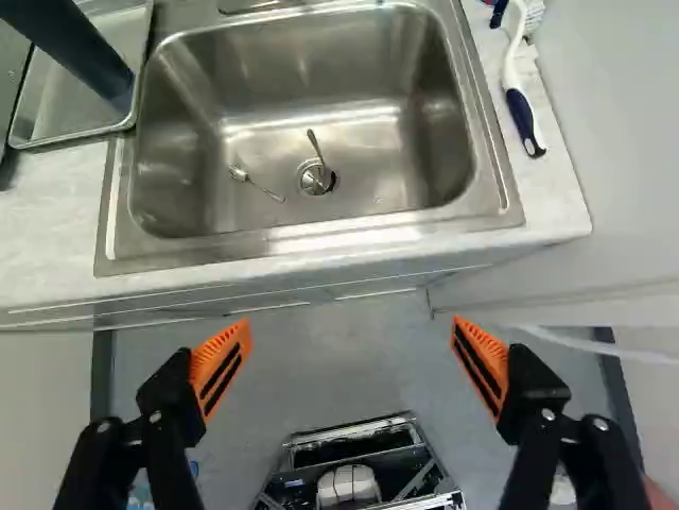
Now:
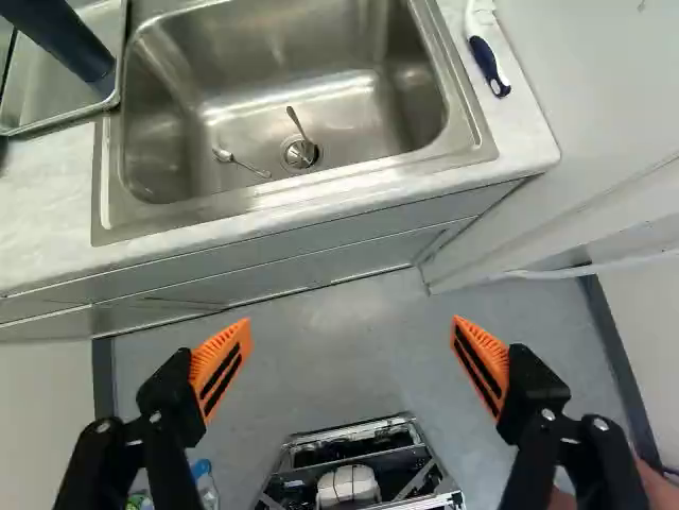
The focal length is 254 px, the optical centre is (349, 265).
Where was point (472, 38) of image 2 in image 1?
[510, 91]
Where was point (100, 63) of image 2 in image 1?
[117, 79]
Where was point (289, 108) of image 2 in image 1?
[309, 132]
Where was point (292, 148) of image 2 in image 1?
[308, 172]
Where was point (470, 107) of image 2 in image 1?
[500, 167]
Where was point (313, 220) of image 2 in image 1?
[323, 270]
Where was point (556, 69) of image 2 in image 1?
[599, 138]
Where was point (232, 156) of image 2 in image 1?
[248, 176]
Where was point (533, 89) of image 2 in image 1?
[569, 151]
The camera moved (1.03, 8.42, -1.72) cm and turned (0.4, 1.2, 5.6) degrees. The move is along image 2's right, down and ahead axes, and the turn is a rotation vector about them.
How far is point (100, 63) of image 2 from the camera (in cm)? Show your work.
Same point in image 1: (117, 79)
Lens distortion: too large to triangulate
Depth ≈ 41.7 cm
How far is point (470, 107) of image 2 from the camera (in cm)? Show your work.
Same point in image 1: (500, 167)
Lens distortion: small
Without the rotation = (500, 167) rotated by (-0.4, -1.2, -5.6) degrees = (482, 156)
Disparity in y = 156 − 107 = 49 px
Pixels from centre = 156 − 265 = -109 px
Depth = (focal length × move down − pixels from centre × move ahead) ÷ disparity = (254 × 8.42 − (-109) × (-1.72)) ÷ 49 = (2138.68 − 187.48) ÷ 49 = 1951.2 ÷ 49 = 39.8 cm
